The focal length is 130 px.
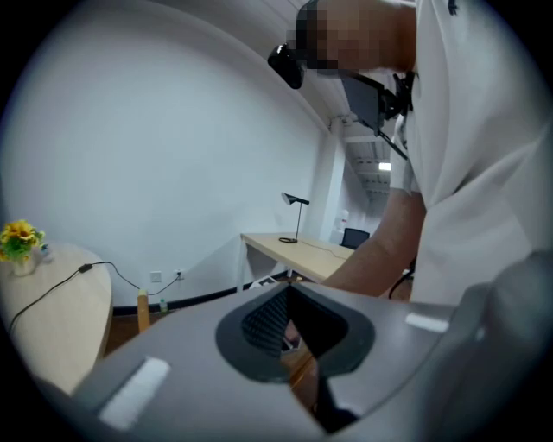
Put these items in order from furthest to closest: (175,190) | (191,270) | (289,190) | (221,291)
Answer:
(289,190) > (221,291) > (191,270) > (175,190)

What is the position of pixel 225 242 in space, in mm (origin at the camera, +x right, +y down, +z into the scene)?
(-427, 180, 1033)

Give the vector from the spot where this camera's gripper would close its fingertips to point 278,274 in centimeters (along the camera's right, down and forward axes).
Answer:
(1.7, 61.0, 143.0)

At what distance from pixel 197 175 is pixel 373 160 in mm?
3327

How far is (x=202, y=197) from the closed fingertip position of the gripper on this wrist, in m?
0.945

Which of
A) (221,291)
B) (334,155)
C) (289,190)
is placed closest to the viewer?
(221,291)

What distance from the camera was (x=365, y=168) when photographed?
268.9 centimetres

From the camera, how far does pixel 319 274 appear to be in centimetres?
61.7

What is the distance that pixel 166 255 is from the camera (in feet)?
2.427

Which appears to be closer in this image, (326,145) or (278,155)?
(278,155)

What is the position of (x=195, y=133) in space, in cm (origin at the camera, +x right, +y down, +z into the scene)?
(-55.6, -60.2, 71.4)

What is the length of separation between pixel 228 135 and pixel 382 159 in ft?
10.073

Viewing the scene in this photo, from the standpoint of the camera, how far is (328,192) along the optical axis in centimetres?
167.9

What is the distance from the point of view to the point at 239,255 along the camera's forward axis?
1143 mm

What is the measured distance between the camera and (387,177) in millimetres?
2855

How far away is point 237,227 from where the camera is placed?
1087mm

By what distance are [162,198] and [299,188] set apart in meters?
1.348

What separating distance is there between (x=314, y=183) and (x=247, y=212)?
1.101 metres

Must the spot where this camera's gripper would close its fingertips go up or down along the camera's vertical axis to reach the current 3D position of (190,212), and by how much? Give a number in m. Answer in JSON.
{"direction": "up", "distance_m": 0.108}

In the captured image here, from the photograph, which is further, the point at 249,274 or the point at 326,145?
the point at 326,145

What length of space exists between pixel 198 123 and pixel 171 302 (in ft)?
4.539

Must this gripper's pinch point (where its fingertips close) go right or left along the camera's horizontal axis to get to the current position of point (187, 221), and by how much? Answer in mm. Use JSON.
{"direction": "left", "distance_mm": 636}

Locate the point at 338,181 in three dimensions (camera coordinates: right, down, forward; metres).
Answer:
(0.941, -0.595, 1.840)

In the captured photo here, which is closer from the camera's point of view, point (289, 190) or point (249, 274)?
point (249, 274)

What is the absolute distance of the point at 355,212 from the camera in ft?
11.316

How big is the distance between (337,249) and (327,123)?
5.877 ft

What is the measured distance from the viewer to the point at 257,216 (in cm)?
120.5
